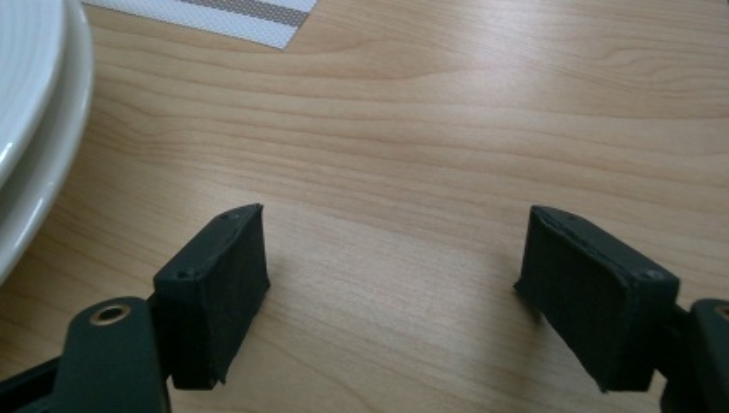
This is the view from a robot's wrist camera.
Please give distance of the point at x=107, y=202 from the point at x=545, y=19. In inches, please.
7.4 in
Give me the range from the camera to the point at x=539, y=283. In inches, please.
3.3 in
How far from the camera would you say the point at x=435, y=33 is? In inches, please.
6.3 in
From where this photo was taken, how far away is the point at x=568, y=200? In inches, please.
4.7 in
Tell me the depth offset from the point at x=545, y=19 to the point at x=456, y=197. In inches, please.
-1.8 in
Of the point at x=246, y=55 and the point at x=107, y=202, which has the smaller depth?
The point at x=107, y=202
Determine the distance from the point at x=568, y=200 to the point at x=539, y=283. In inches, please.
1.9 in
